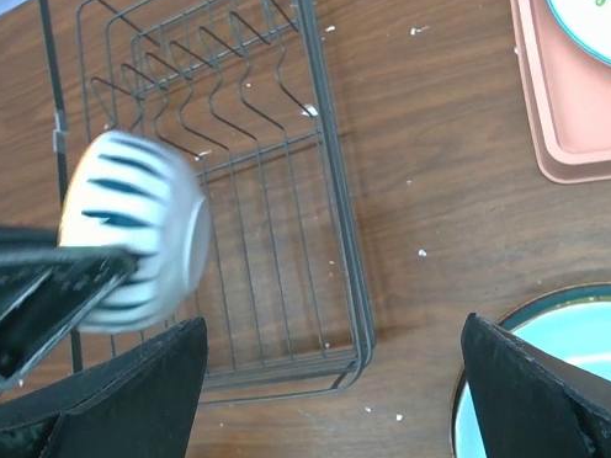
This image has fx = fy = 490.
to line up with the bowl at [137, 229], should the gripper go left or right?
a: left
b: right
a: left

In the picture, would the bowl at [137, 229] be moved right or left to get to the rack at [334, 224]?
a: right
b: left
a: right

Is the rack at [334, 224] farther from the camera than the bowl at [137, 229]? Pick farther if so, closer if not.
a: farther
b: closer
a: farther

